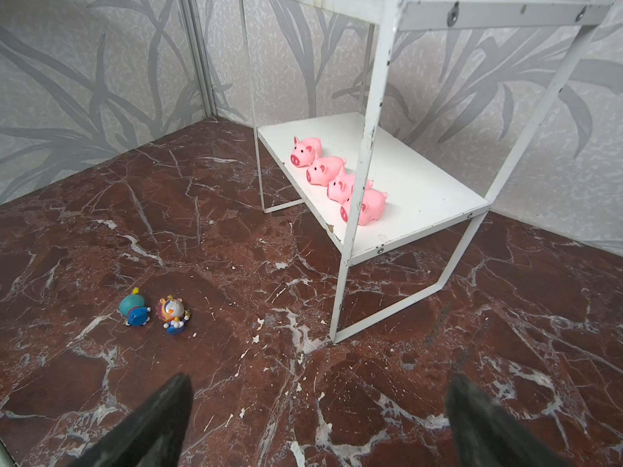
**Question:** How far is the brown-maned figurine at (x=172, y=311) to the teal figurine at (x=133, y=309) (inches)?
**Answer:** 2.1 in.

**Question:** Say the depth of the marble bench at (x=396, y=363). (Unit: inches)
**Answer:** 13.4 in.

**Question:** Work out how far the point at (x=203, y=300) is from the camera's viewpoint. (Unit: inches)
**Answer:** 15.6 in.

**Question:** does the point at (x=521, y=438) exceed 1.3 in in distance from the camera
**Answer:** Yes.

**Question:** Camera distance of the brown-maned figurine at (x=172, y=311) (inches)?
**Answer:** 14.0 in.

**Question:** Work out which of the point at (x=137, y=215) and the teal figurine at (x=133, y=309) is closer to the camera.
**Answer:** The teal figurine at (x=133, y=309).

**Question:** The point at (x=360, y=88) closer than the point at (x=335, y=271)?
**Answer:** No.

